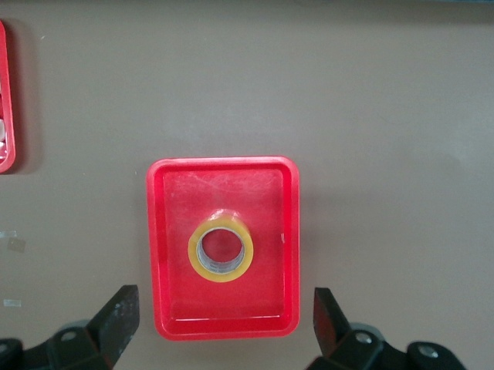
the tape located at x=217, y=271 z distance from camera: 52.0 centimetres
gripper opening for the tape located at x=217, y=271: 11.1 centimetres
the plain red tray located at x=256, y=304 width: 26.4 centimetres
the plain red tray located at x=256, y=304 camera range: 57.1 centimetres
